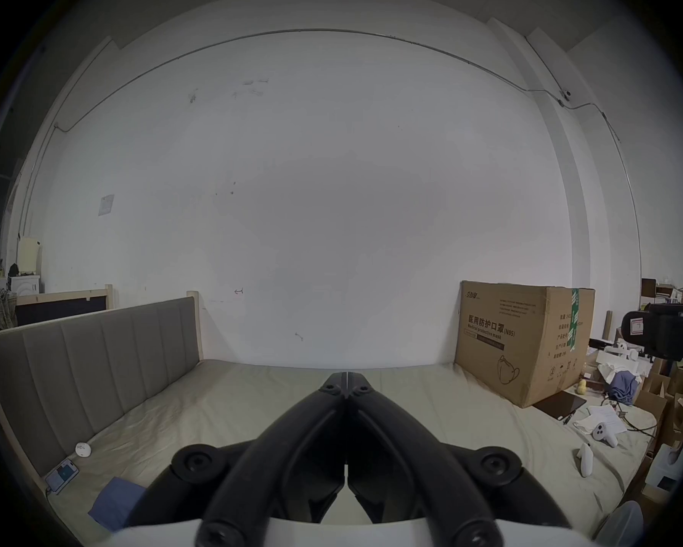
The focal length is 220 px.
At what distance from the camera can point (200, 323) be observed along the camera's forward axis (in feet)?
3.512

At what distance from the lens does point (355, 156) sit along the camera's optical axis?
3.701 ft

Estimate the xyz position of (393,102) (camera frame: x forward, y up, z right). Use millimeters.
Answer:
(1143, 1153, 336)

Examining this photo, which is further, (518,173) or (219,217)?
(518,173)

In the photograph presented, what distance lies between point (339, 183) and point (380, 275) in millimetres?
543

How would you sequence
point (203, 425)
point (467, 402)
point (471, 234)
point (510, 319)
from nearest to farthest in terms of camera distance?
point (203, 425), point (467, 402), point (510, 319), point (471, 234)

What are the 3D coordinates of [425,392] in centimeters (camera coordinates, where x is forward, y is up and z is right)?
(81.2, -51.9, 36.4)

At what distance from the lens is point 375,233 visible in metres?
1.130

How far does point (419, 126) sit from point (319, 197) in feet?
2.735

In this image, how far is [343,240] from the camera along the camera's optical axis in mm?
1121

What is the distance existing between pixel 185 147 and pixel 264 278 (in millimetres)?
1104

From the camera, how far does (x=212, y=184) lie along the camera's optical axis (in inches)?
42.63

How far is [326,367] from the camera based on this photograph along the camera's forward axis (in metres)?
1.105

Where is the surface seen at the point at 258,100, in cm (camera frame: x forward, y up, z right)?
(110.2, 117.5, -57.2)

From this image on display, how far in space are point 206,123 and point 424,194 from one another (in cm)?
153.1

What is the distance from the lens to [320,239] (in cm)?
111.5

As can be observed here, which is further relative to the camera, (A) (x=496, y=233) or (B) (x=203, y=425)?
(A) (x=496, y=233)

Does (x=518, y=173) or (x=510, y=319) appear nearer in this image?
(x=510, y=319)

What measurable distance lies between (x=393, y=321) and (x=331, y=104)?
1396 mm

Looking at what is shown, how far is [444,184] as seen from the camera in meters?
1.153

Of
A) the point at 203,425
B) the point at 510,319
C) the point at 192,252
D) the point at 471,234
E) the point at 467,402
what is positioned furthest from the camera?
the point at 471,234

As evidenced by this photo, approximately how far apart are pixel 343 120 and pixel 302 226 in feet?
2.387

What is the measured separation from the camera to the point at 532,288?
2.044 ft
